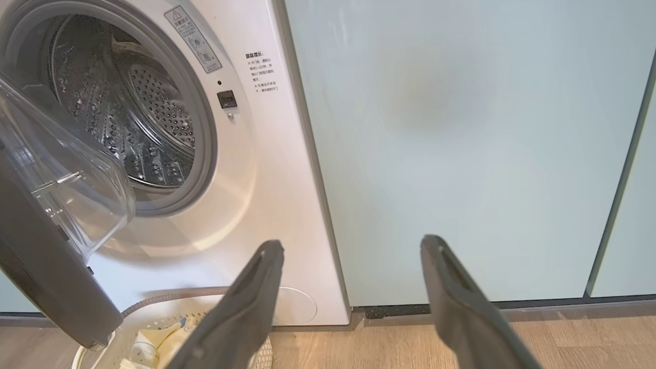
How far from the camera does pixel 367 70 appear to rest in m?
0.394

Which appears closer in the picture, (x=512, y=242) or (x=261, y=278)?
(x=261, y=278)

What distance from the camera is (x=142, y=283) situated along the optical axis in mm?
658

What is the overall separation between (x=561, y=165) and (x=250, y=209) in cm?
43.9

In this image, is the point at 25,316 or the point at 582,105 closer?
the point at 582,105

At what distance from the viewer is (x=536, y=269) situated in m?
0.503

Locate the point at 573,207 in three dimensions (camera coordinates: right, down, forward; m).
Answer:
(0.343, 0.031, 0.440)

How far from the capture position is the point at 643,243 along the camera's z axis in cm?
45.0

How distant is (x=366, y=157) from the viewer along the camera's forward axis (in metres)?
0.448

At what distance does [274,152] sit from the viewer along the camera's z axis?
0.465 m

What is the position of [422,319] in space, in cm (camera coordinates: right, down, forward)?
(18.7, 26.9, 64.1)

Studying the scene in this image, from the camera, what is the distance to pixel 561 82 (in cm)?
36.5

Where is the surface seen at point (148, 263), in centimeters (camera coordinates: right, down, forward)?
(-32.8, 14.5, 62.6)

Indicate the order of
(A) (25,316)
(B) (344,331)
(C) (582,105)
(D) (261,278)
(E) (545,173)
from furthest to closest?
(A) (25,316) → (B) (344,331) → (E) (545,173) → (C) (582,105) → (D) (261,278)

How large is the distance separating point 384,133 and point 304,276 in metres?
0.292

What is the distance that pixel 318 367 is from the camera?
0.592 m

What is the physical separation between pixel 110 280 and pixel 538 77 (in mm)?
790

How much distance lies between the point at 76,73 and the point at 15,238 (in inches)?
15.41

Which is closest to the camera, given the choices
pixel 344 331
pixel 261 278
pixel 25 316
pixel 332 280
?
pixel 261 278

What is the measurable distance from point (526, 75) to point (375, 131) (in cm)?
18.3

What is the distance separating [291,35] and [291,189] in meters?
0.203

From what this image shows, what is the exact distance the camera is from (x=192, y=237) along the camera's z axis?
1.932ft

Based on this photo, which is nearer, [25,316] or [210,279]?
[210,279]
